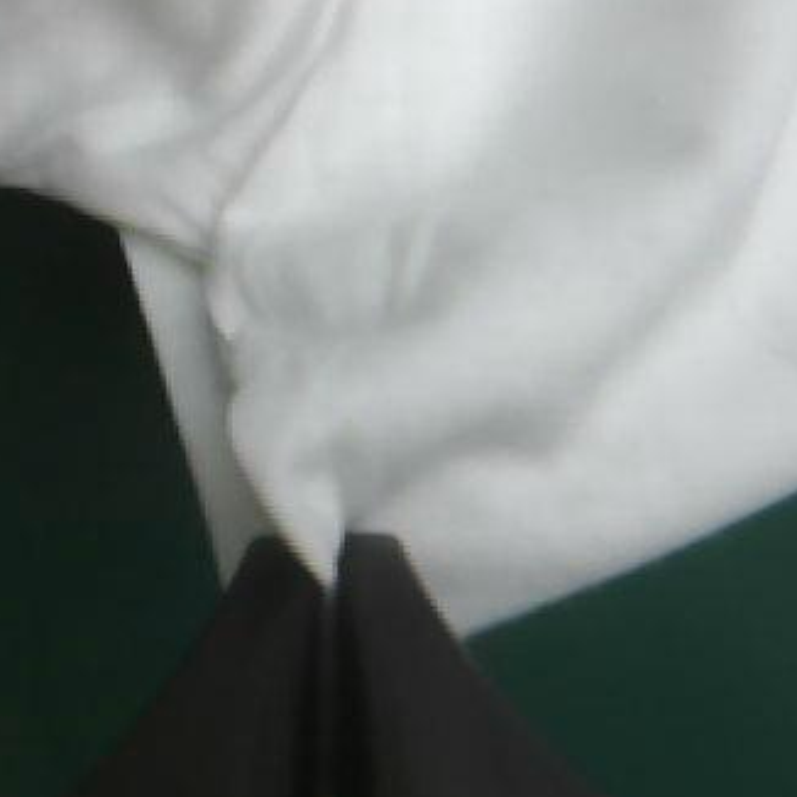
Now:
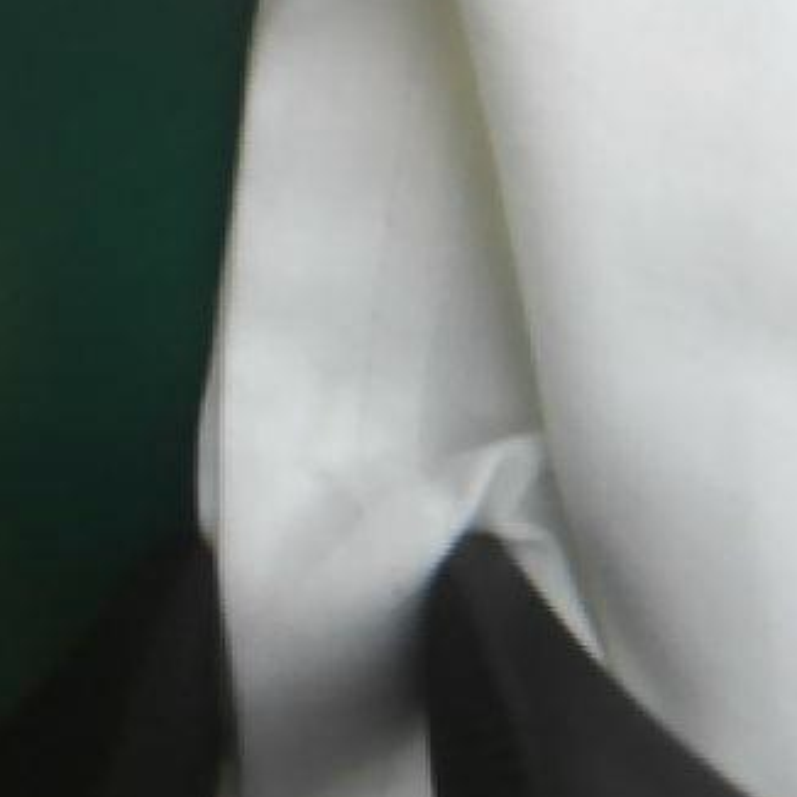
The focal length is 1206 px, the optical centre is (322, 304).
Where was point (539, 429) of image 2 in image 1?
out of view
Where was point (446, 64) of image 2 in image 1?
out of view
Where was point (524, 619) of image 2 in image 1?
on the gripper
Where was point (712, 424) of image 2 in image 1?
out of view
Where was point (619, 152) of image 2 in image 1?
out of view
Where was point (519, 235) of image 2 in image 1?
out of view
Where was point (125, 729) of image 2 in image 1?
on the gripper
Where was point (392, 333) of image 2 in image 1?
out of view
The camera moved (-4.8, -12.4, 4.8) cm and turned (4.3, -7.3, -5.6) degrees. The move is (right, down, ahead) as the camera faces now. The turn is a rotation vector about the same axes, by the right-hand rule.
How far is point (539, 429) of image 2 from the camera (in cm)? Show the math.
In image 1: out of view, so can't triangulate
Depth by eye ~ 12.7 cm
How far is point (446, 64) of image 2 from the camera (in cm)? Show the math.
In image 1: out of view, so can't triangulate
Depth by eye ~ 12.4 cm
